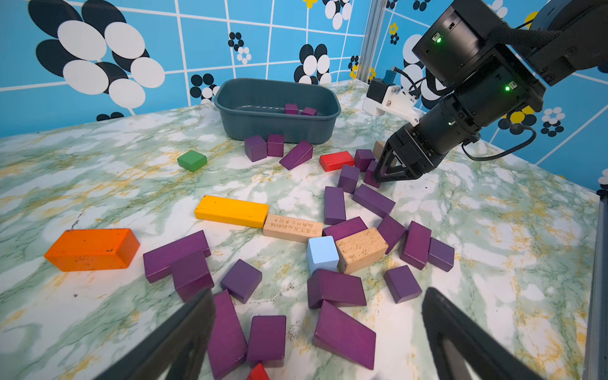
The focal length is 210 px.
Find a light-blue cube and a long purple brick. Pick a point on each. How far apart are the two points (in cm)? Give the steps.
Light-blue cube: pixel (321, 252), depth ≈ 23.9 cm
Long purple brick: pixel (161, 256), depth ≈ 22.7 cm
Offset in the image plane ≈ 17.2 cm
Depth offset = 23.9 - 22.7 = 1.2 cm
Distance = sqrt(offset in the image plane^2 + depth offset^2) = sqrt(17.2^2 + 1.2^2) = 17.2 cm
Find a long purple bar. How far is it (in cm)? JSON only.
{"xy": [226, 350], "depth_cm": 18.0}
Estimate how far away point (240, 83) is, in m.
0.484
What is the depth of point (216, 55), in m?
0.496
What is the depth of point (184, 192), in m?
0.314
